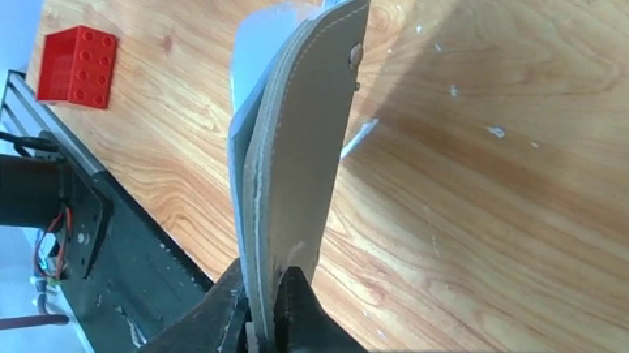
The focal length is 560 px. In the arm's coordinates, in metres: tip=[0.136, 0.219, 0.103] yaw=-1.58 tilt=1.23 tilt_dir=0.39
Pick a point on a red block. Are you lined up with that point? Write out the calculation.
Red block: pixel (78, 50)
Spot straight below the gripper: (457, 280)
Offset right in the image ≈ -0.317 m
Offset up in the image ≈ 0.197 m
Image right, in the arm's axes = (cos(yaw), sin(yaw)) = (cos(-1.58), sin(-1.58)) = (-0.009, -1.000)
Image up, in the arm's axes = (-sin(yaw), cos(yaw)) = (1.000, -0.009)
Move = offset right × image right + offset up × image up = -0.317 × (-0.009, -1.000) + 0.197 × (1.000, -0.009) = (0.200, 0.315) m
New position = tip + move = (0.136, 0.219) + (0.200, 0.315) = (0.336, 0.534) m
Length of the move = √(0.200² + 0.315²) = 0.373 m
Lined up (within 0.02 m)? 0.373 ≥ 0.02, so no
